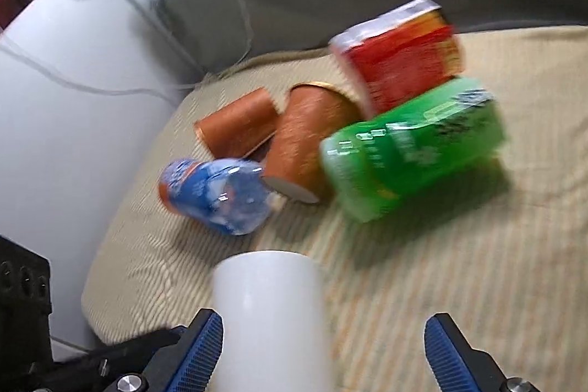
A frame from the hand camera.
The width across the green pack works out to 2 in.
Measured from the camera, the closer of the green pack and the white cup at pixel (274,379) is the white cup.
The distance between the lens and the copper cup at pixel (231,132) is 13 in.
